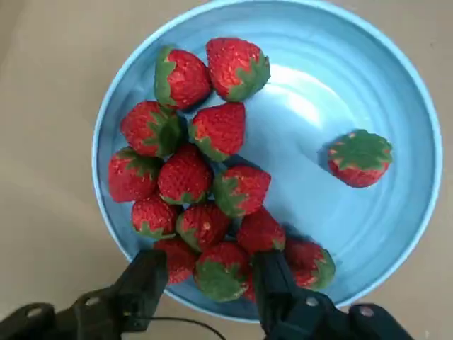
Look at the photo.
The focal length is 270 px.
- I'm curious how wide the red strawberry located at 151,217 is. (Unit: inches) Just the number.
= 1.1
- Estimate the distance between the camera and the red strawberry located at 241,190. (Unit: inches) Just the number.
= 5.9
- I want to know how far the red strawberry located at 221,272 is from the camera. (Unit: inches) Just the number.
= 6.0
